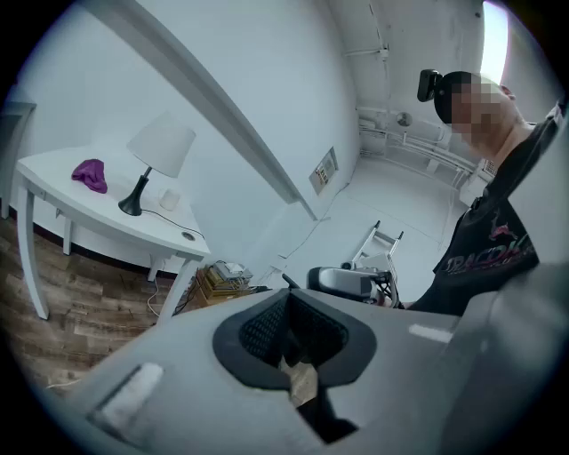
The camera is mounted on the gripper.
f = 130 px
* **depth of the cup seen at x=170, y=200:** 21.2 in.
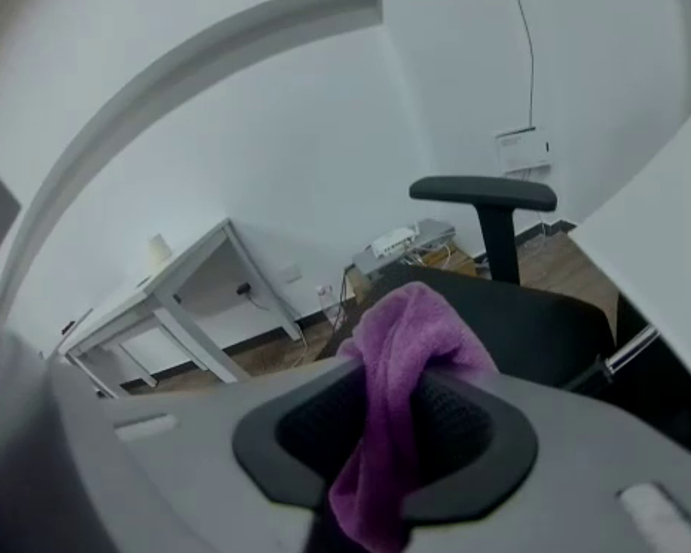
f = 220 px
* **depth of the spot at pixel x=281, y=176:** 36.1 in.
